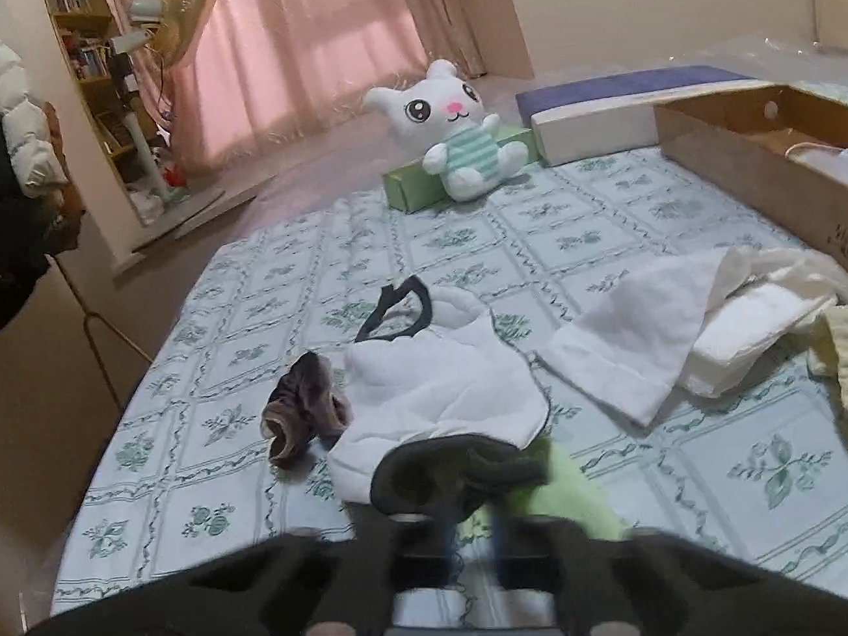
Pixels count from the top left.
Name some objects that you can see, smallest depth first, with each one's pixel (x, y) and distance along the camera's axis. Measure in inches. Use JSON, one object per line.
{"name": "white folded cloth", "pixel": [454, 376], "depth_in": 9.0}
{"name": "white plush toy", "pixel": [441, 116], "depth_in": 18.6}
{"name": "green box", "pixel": [408, 188], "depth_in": 21.2}

